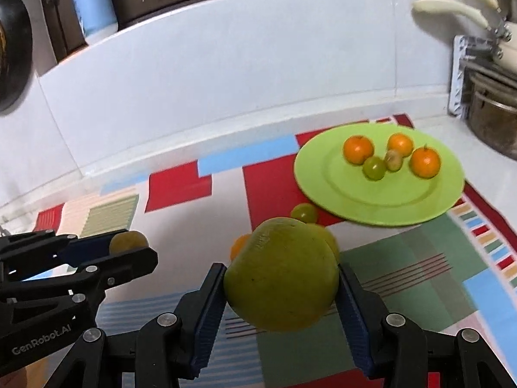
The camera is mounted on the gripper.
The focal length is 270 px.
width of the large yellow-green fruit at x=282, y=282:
4.1 centimetres
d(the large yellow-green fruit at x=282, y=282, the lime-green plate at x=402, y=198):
24.0 centimetres
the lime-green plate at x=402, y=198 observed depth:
28.4 centimetres
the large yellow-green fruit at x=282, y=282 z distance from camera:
9.0 centimetres
